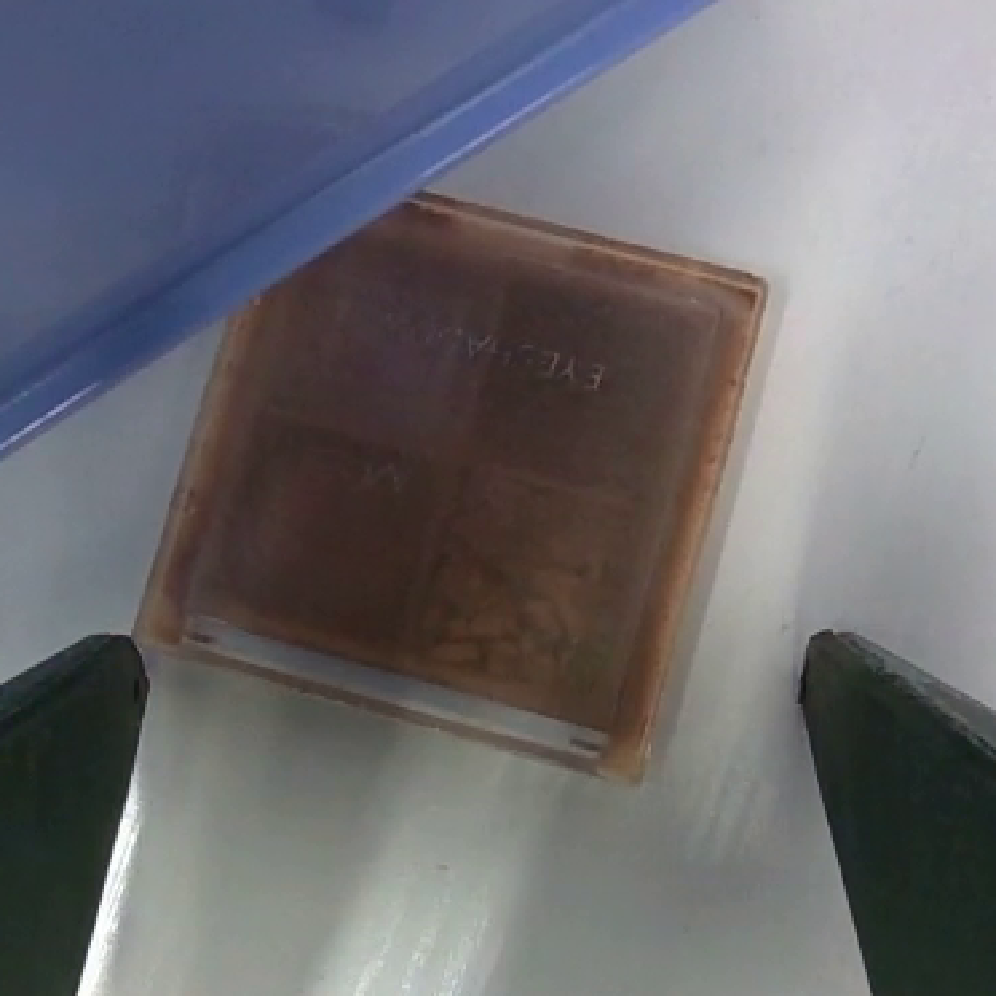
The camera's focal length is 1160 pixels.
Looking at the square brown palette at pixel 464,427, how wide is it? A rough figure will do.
About 7 cm.
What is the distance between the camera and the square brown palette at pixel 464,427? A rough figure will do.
Maybe 16 cm.
